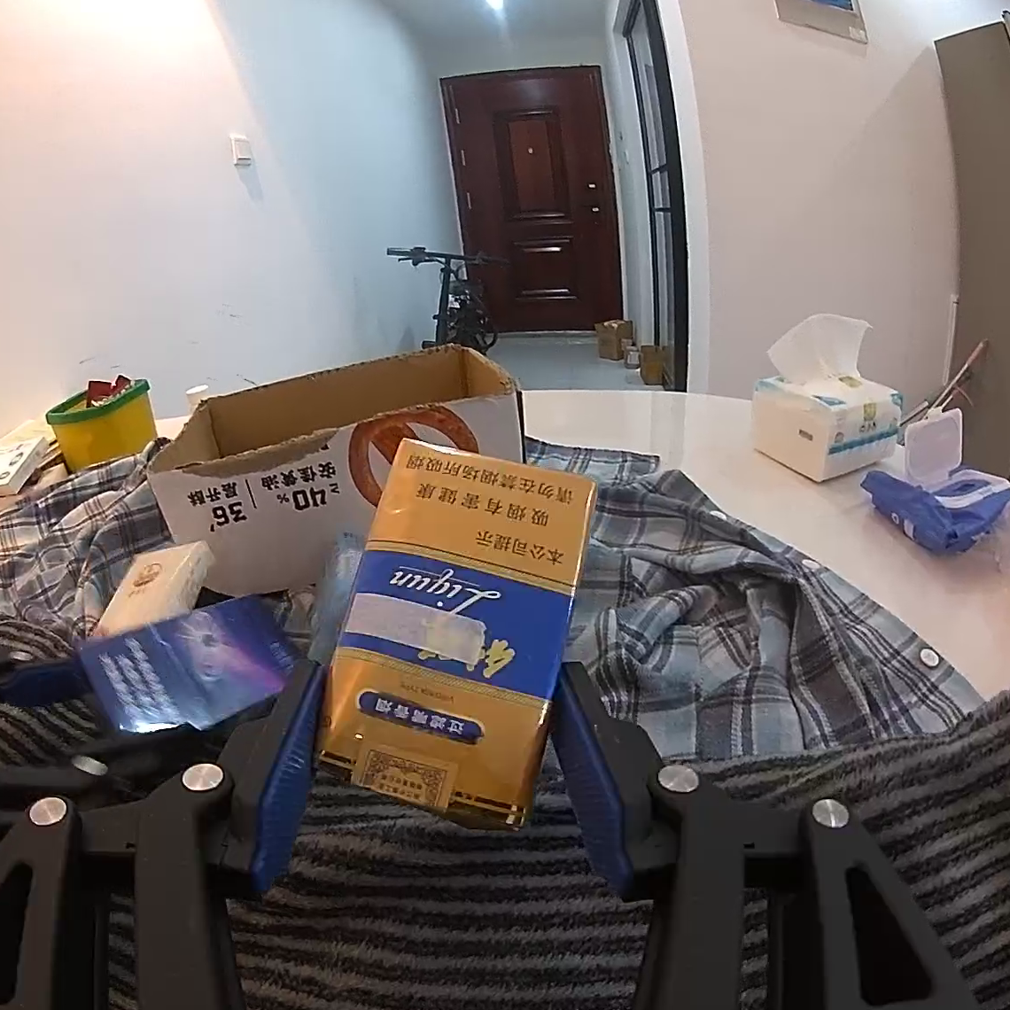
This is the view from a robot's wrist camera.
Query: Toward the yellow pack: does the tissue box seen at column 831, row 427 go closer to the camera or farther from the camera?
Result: closer
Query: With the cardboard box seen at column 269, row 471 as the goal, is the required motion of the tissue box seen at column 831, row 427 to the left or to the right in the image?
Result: left
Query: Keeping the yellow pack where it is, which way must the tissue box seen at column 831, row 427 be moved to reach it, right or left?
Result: left
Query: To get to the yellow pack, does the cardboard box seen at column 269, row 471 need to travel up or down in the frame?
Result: down
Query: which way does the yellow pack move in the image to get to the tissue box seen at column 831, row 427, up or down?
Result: up
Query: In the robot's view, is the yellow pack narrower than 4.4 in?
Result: Yes
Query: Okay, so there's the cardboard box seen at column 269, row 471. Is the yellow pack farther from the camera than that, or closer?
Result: closer
